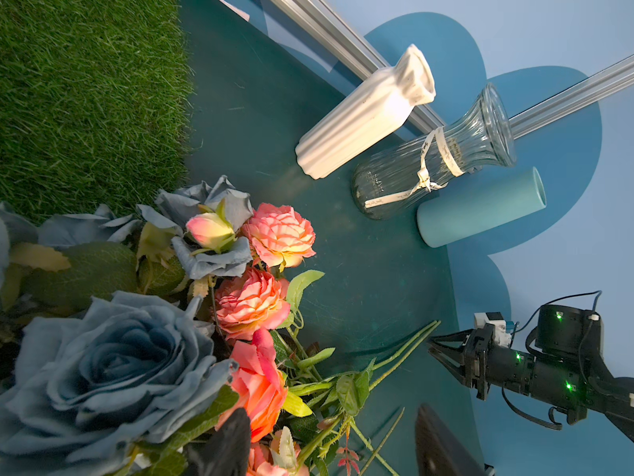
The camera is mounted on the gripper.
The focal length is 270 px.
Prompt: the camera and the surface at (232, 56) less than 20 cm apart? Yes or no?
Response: no

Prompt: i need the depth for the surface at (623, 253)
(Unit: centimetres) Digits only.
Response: 45.7

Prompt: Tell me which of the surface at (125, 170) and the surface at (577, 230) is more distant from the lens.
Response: surface at (577, 230)

